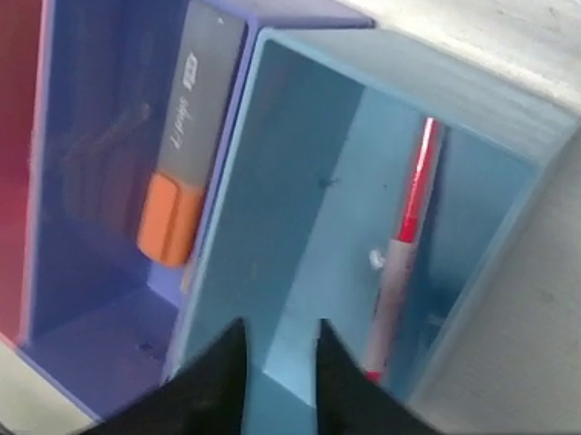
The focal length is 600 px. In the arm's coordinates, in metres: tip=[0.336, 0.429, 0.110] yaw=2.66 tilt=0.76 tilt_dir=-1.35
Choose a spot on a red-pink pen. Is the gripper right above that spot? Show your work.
Red-pink pen: pixel (402, 250)
Where the gripper would land: (400, 255)
Gap right in the image: about 0.001 m
Gap up in the image: about 0.003 m
Image right, in the arm's axes = (cos(yaw), sin(yaw)) = (cos(2.66), sin(2.66)) = (-0.886, 0.463)
Image up, in the arm's axes = (-sin(yaw), cos(yaw)) = (-0.463, -0.886)
Move = gap right * image right + gap up * image up = 0.001 * (-0.886, 0.463) + 0.003 * (-0.463, -0.886) = (-0.002, -0.002) m
Goal = tip + move = (0.336, 0.429) + (-0.002, -0.002) = (0.334, 0.427) m
Distance to move = sqrt((-0.002)^2 + (-0.002)^2) = 0.003 m
Lined up (within 0.02 m)? 0.003 < 0.02, so yes
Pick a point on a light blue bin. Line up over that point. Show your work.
Light blue bin: pixel (322, 196)
Where the gripper would land: (400, 255)
Gap right in the image: about -0.037 m
Gap up in the image: about 0.015 m
Image right, in the arm's axes = (cos(yaw), sin(yaw)) = (cos(2.66), sin(2.66)) = (-0.886, 0.463)
Image up, in the arm's axes = (-sin(yaw), cos(yaw)) = (-0.463, -0.886)
Move = gap right * image right + gap up * image up = -0.037 * (-0.886, 0.463) + 0.015 * (-0.463, -0.886) = (0.026, -0.030) m
Goal = tip + move = (0.336, 0.429) + (0.026, -0.030) = (0.362, 0.399) m
Distance to move = sqrt(0.026^2 + (-0.030)^2) = 0.040 m
Already lined up (within 0.02 m)? 0.040 >= 0.02, so no
